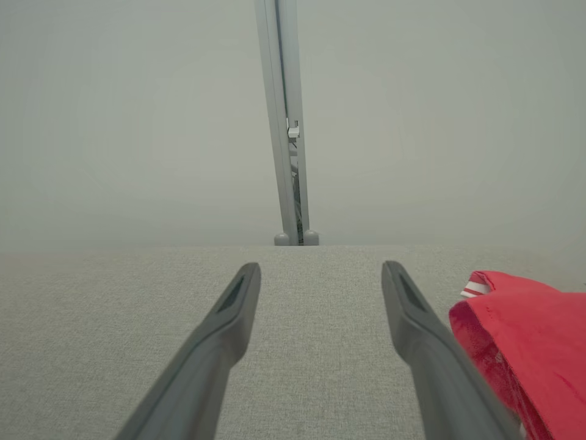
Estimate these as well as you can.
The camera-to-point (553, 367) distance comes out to 16.4 cm.
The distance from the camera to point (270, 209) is 75.6 cm.
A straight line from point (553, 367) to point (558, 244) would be 72.8 cm long.
